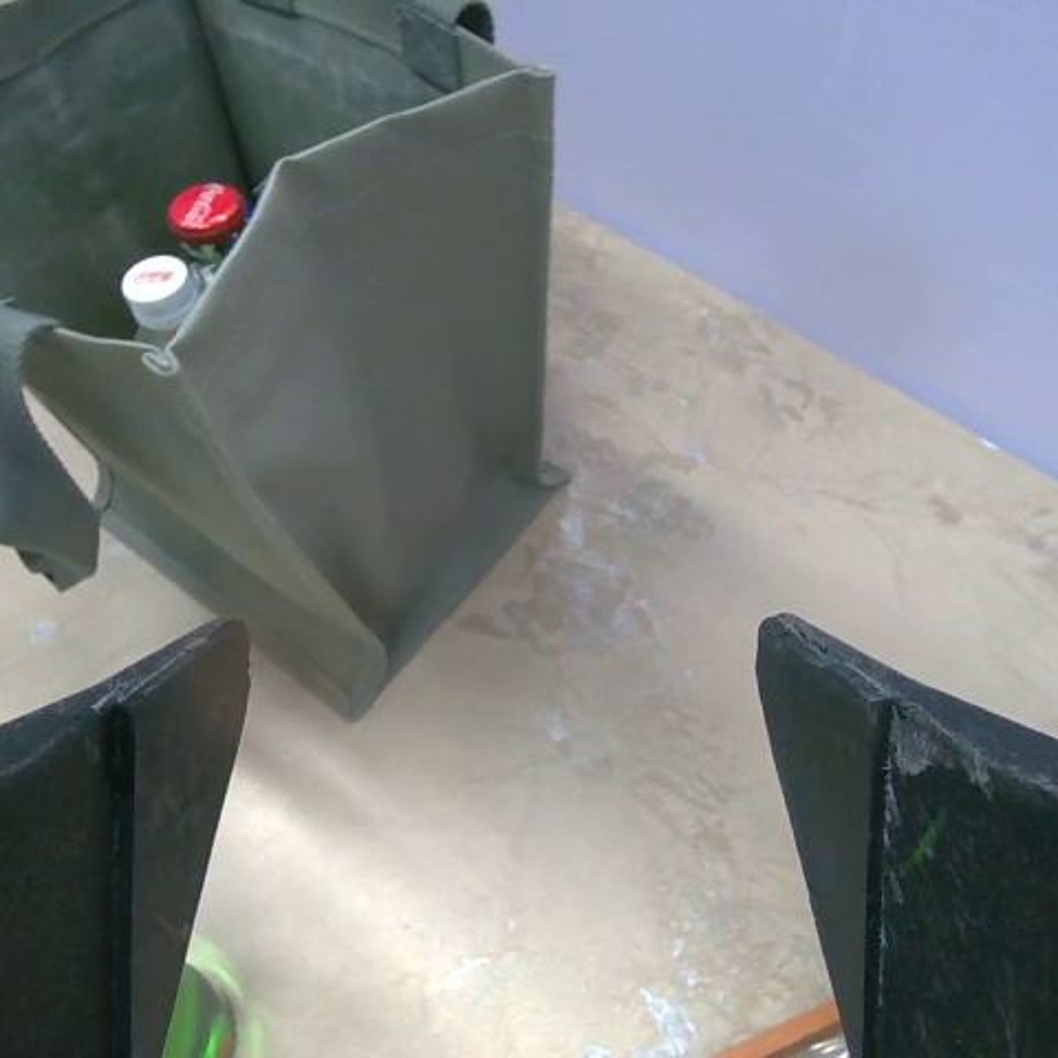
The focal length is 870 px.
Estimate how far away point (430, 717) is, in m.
0.498
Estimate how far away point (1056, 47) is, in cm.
42.1
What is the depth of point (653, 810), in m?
0.463
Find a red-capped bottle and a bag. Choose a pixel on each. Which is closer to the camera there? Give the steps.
Red-capped bottle: at (208, 214), depth ≈ 30.1 cm
Bag: at (325, 463), depth ≈ 37.2 cm
Depths: 30.1 < 37.2
Answer: red-capped bottle
